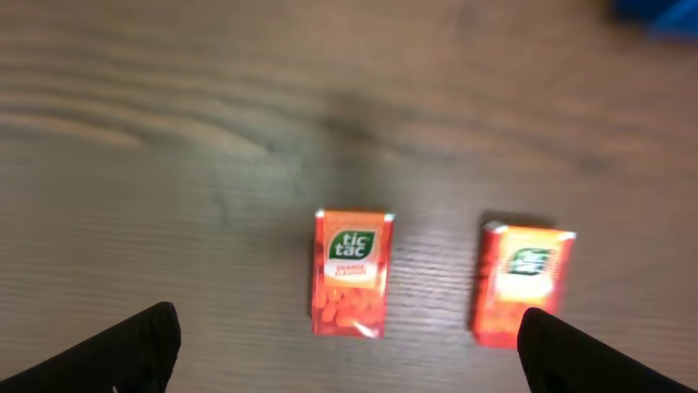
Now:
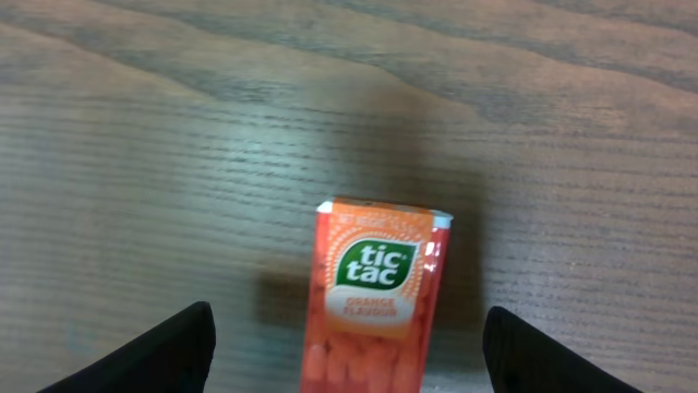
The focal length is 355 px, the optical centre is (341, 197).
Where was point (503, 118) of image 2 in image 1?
[599, 167]
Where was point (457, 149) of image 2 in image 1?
[570, 187]
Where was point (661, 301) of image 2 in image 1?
[693, 276]
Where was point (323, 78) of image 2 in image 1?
[488, 144]
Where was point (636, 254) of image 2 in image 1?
[678, 248]
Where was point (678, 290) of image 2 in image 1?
out of view
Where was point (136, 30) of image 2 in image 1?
[366, 114]
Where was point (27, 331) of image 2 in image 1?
[285, 315]
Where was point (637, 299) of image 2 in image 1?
[678, 275]
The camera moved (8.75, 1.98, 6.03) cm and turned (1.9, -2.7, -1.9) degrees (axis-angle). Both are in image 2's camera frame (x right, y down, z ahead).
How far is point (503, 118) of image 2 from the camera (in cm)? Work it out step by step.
Same point in image 1: (599, 167)
Lens distortion: small
Without the rotation = (599, 167) rotated by (-1.9, 2.7, 1.9) degrees = (626, 187)
Shift in x = 626 - 503 = 123 px
Pixels from centre = 626 - 341 = 285 px
Depth = (focal length * move right - pixels from centre * move ahead) / shift = (355 * 8.75 - 285 * 6.03) / 123 = (3106.25 - 1718.55) / 123 = 1387.7 / 123 = 11.3 cm
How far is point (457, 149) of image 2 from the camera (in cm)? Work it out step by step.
Same point in image 1: (570, 187)
Lens distortion: small
Without the rotation = (570, 187) rotated by (-1.9, 2.7, 1.9) degrees = (594, 207)
Shift in x = 594 - 457 = 137 px
Pixels from centre = 594 - 341 = 253 px
Depth = (focal length * move right - pixels from centre * move ahead) / shift = (355 * 8.75 - 253 * 6.03) / 137 = (3106.25 - 1525.59) / 137 = 1580.66 / 137 = 11.5 cm
